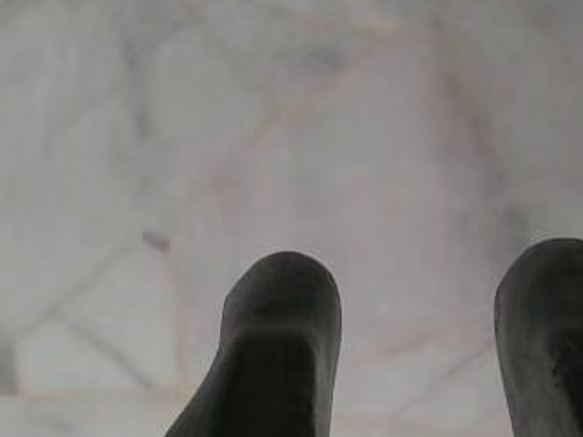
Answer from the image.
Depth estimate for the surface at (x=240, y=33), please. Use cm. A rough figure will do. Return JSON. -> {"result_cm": 73}
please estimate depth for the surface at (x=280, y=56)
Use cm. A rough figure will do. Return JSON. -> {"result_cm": 71}
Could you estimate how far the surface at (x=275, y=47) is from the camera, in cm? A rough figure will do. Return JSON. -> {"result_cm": 72}
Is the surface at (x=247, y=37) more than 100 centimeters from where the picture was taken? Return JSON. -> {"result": false}
